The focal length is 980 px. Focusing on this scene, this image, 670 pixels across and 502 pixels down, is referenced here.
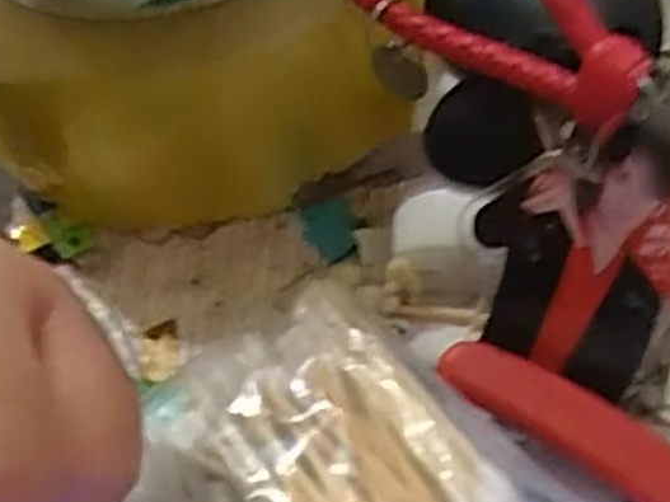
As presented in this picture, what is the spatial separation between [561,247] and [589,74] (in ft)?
0.10

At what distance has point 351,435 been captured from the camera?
0.18 meters

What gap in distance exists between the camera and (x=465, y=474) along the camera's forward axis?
6.65 inches

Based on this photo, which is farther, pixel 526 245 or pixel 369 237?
pixel 369 237

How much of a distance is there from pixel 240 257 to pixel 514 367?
0.08m

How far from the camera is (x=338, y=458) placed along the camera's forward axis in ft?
0.59

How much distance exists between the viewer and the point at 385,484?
173mm

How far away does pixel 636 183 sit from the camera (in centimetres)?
16.7

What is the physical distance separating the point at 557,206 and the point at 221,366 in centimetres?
7.5

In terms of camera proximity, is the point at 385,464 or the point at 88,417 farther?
the point at 385,464

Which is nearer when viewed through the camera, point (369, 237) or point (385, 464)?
point (385, 464)

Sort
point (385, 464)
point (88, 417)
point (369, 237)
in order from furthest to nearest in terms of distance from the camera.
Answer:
point (369, 237)
point (385, 464)
point (88, 417)

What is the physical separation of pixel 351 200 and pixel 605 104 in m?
0.07

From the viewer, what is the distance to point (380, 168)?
21.7 cm

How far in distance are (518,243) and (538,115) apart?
2.6 cm

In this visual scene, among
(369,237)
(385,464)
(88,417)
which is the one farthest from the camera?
(369,237)

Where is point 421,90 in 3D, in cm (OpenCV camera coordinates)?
(2.0, -3.6, 22.6)

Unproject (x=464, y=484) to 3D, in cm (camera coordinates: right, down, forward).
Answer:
(2.2, 4.1, 16.8)

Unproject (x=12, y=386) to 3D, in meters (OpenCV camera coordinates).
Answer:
(-0.041, 0.018, 0.135)

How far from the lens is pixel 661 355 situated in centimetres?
17.6

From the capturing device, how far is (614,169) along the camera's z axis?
0.17 meters

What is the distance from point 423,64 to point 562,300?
63 mm

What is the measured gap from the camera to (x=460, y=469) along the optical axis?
170 millimetres
